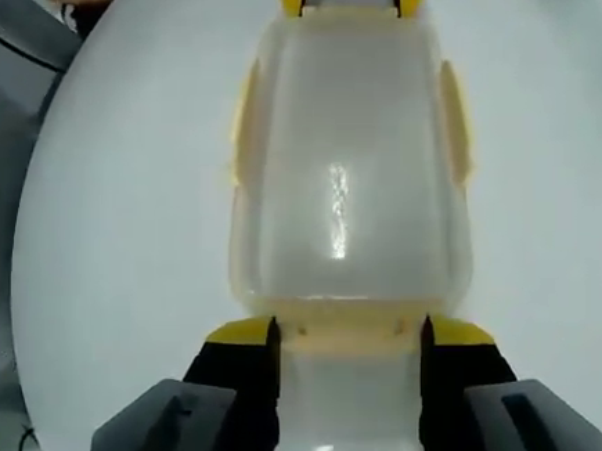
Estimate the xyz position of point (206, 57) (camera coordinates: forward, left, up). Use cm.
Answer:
(16.9, 6.8, 11.1)

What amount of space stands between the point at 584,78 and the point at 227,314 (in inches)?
11.67

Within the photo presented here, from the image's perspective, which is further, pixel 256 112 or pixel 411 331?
pixel 256 112

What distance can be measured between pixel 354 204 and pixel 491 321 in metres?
0.089

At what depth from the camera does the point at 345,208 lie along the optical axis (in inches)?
5.22

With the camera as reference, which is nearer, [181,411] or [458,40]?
[181,411]

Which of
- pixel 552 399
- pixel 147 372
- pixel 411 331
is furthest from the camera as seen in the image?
pixel 147 372

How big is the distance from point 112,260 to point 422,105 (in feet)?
0.653

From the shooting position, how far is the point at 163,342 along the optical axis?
0.137 meters

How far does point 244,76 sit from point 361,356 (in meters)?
0.165

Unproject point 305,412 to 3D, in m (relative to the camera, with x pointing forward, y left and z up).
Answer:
(0.121, 0.002, -0.091)

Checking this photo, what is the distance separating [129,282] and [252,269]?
0.260ft

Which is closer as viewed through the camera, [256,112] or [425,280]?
[425,280]

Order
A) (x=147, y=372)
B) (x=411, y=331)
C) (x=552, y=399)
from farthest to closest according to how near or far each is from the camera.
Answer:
(x=147, y=372), (x=411, y=331), (x=552, y=399)

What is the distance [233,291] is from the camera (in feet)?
0.447

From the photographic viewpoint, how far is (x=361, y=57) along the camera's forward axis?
0.147 m

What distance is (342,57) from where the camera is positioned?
14.9 cm

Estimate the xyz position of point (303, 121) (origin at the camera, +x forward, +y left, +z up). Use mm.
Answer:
(144, -1, 53)

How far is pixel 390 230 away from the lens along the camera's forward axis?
128mm

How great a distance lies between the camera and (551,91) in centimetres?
12.7

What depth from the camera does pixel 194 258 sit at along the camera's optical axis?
0.469 feet

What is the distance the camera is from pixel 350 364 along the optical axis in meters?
0.121

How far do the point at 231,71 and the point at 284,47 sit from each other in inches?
1.43
